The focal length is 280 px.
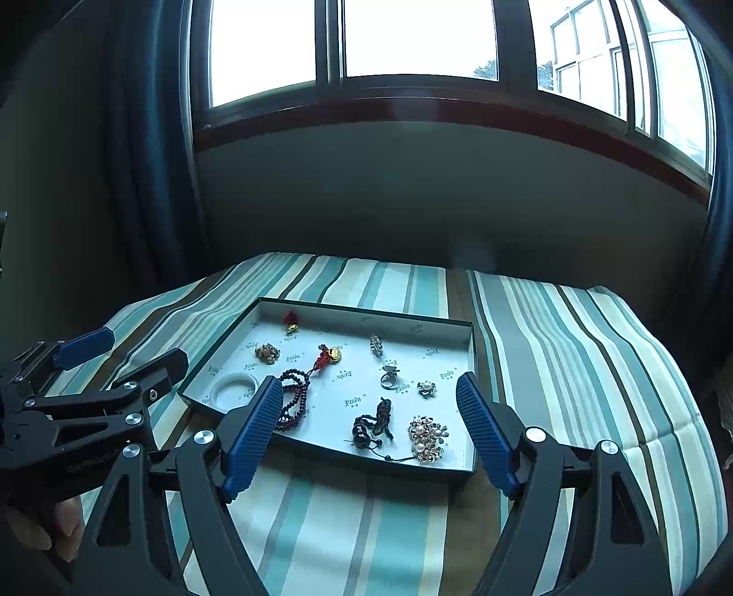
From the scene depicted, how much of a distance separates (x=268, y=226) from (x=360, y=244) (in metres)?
0.324

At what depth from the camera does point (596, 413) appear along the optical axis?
0.247 m

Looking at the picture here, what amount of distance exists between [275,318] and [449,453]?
0.320 metres

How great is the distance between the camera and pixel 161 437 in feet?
0.795

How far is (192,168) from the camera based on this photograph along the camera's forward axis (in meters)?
0.731

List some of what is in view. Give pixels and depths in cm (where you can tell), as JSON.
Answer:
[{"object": "dark red bead strand", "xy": [297, 401]}, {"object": "pearl flower", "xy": [426, 388], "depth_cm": 30.7}, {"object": "shallow green-edged tray", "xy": [468, 350]}, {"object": "ring", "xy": [390, 377]}, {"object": "white bangle", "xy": [235, 386]}]

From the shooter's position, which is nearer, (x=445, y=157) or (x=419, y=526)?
(x=419, y=526)

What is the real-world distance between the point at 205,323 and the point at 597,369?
63.2 centimetres

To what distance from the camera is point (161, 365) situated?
0.111 meters

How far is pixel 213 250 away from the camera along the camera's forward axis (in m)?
0.971

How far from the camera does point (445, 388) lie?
312 mm

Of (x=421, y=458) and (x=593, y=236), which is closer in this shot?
(x=421, y=458)

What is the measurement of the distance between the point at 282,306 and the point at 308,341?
0.253 feet

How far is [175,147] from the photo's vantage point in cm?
62.8

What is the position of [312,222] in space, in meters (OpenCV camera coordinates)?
(-0.183, -0.266, 0.843)

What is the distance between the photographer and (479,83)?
599mm

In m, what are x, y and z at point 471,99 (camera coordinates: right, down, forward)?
(0.268, -0.551, 0.557)

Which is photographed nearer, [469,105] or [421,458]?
[421,458]
